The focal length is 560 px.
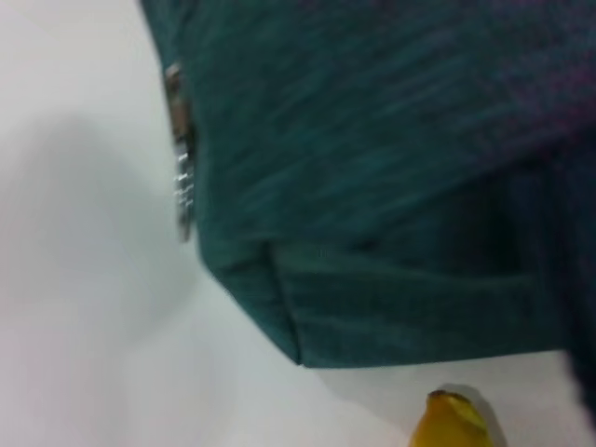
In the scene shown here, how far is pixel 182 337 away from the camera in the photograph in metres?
0.246

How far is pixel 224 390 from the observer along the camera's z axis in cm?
23.6

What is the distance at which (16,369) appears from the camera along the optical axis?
0.837 ft

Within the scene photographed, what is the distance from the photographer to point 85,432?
24.0cm

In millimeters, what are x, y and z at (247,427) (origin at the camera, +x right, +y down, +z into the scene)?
(-23, 82, 230)

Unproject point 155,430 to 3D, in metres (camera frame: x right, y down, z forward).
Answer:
(-0.061, 0.085, 0.235)

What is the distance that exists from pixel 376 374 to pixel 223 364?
6.5 centimetres

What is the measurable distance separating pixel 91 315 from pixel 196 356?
54 mm

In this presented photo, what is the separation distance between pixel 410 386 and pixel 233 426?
0.073m

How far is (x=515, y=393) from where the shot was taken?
217 mm

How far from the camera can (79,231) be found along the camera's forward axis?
0.889 feet

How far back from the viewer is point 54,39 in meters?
0.315

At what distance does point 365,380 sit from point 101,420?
11.3 cm

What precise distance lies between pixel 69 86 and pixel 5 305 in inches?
4.64

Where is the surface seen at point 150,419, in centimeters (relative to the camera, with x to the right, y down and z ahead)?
(-6.4, 8.1, 23.7)

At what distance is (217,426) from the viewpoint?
23.2 centimetres

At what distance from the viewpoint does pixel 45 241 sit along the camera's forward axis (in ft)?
0.894

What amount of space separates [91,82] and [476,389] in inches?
9.45
